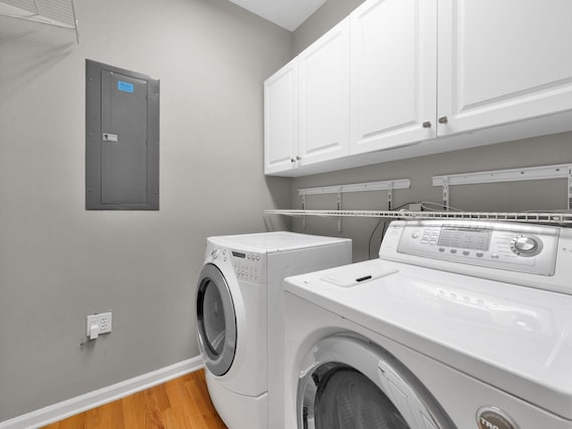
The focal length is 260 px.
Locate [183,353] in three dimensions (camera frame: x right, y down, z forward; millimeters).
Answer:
(-732, 991, 1870)

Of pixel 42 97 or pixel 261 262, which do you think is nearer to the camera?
pixel 261 262

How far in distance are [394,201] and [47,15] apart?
2.21m

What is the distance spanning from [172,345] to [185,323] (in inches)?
6.2

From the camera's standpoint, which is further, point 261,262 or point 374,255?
point 374,255

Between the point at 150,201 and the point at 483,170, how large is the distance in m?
1.90

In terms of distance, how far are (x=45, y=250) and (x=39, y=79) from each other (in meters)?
0.91

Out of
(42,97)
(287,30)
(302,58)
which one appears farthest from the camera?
(287,30)

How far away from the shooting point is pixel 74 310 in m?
1.51

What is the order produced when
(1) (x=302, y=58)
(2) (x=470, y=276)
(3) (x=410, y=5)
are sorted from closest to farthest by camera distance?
(2) (x=470, y=276) → (3) (x=410, y=5) → (1) (x=302, y=58)

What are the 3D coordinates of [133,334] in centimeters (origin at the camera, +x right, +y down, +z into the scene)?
(-98, 77, 169)

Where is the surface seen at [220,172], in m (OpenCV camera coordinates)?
(-0.50, -0.33, 2.02)

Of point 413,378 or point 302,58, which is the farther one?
point 302,58

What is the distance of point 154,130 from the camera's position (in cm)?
173

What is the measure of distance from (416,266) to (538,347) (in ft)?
2.02

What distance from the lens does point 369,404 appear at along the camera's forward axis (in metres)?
0.69

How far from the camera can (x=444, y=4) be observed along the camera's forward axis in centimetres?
101

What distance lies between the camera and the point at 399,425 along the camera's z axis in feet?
1.99

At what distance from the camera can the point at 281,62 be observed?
7.72 feet

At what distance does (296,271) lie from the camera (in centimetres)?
128

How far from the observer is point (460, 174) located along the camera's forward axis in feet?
4.26

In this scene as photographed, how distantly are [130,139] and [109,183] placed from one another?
30 centimetres

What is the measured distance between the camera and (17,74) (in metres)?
1.35
